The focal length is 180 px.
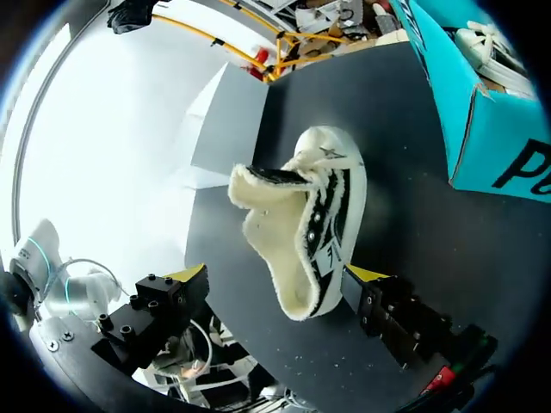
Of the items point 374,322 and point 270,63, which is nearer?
point 374,322

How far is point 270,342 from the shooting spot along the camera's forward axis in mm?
271

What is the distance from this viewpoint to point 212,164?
348 millimetres

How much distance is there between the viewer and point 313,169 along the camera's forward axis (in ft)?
0.579

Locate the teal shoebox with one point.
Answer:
[482,120]

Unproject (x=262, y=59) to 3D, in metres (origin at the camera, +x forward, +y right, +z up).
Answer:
(1.631, -0.178, 1.699)

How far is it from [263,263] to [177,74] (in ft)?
5.866

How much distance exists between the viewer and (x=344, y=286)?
0.105 m

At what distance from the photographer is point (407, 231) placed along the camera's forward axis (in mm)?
164

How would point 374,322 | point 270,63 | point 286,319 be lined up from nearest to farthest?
point 374,322
point 286,319
point 270,63

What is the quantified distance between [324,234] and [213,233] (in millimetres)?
408

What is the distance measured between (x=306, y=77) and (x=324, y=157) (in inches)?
11.28

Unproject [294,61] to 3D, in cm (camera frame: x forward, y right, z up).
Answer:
(128.7, 16.0, 131.6)

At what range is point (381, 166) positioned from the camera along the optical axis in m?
0.199

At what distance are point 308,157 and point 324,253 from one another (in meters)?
0.097

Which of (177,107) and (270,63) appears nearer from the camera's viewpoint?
(177,107)

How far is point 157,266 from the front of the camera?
51.91 inches

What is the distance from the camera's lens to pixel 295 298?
0.671 ft
